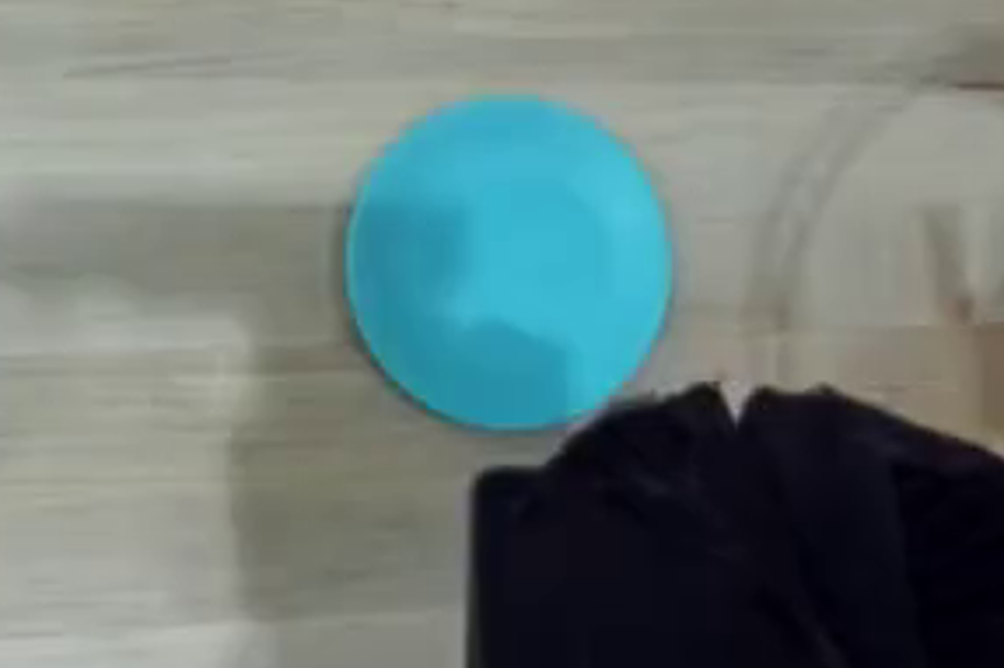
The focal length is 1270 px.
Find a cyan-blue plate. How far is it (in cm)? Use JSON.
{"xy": [505, 229], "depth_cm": 44.5}
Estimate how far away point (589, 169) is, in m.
0.449
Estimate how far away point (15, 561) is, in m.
0.414
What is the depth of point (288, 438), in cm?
43.3
